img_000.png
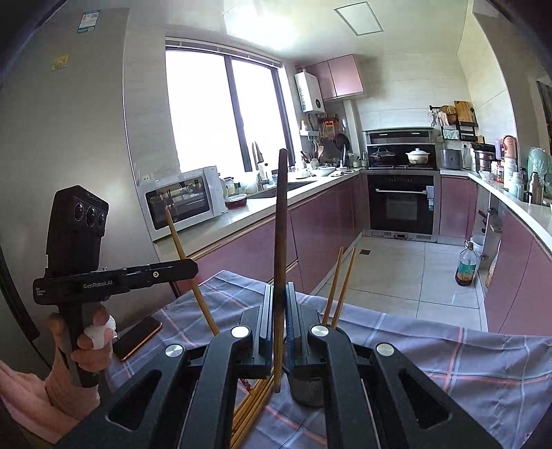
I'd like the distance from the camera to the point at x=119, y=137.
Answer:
1.3 ft.
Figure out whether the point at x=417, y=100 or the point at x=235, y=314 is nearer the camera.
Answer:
The point at x=235, y=314.
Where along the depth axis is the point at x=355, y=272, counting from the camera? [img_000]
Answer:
5.8 ft.
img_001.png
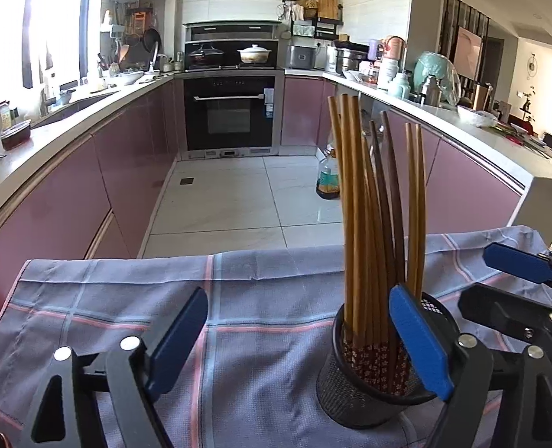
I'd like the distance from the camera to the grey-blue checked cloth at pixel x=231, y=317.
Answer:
0.8 ft.
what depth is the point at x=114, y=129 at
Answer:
3.0 ft.
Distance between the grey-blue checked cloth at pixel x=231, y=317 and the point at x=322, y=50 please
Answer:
8.8 ft.
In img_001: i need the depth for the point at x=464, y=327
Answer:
0.8 ft.
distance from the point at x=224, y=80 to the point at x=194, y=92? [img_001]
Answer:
0.9 ft.
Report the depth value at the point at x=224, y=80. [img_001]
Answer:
6.3 ft.
